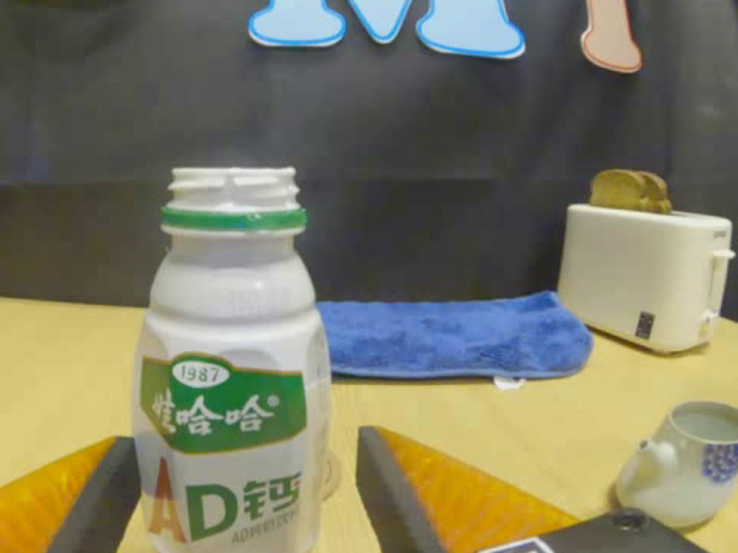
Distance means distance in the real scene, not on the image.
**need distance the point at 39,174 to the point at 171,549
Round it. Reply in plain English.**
Just about 22 inches.

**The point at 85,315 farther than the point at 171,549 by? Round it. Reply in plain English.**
Approximately 16 inches.

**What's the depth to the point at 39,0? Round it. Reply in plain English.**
Estimated at 17 inches.

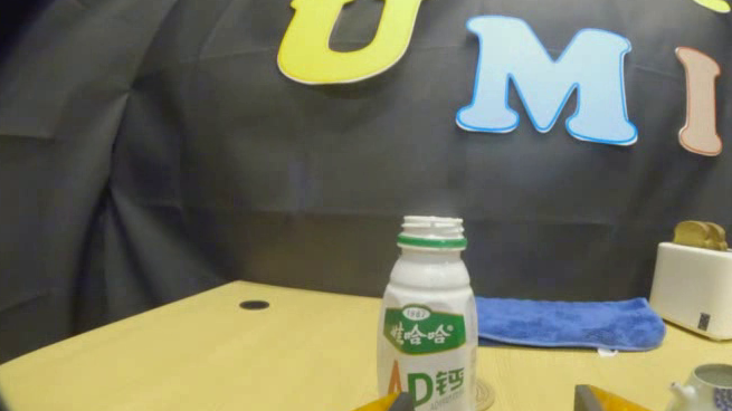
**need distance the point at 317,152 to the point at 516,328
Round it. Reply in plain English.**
Just about 21 inches.

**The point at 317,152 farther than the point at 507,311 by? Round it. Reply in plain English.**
Approximately 9 inches.

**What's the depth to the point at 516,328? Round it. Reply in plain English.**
Estimated at 18 inches.

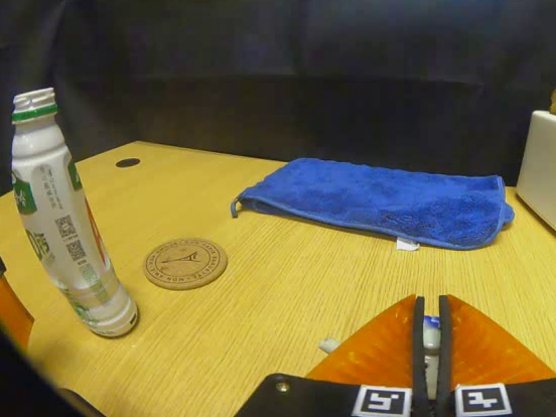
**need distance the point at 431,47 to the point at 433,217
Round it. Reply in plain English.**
Just about 13 inches.

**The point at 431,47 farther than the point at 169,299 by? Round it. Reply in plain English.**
Approximately 5 inches.

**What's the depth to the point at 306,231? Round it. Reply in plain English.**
Estimated at 15 inches.

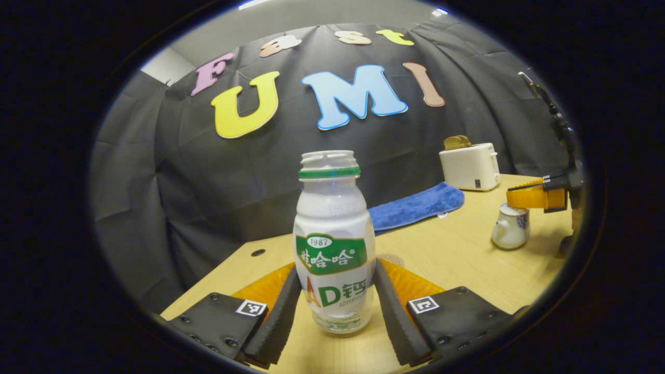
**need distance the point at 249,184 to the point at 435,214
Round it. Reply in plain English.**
Just about 23 inches.

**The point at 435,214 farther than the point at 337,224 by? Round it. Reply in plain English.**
Approximately 10 inches.

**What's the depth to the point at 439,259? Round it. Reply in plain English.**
Estimated at 8 inches.

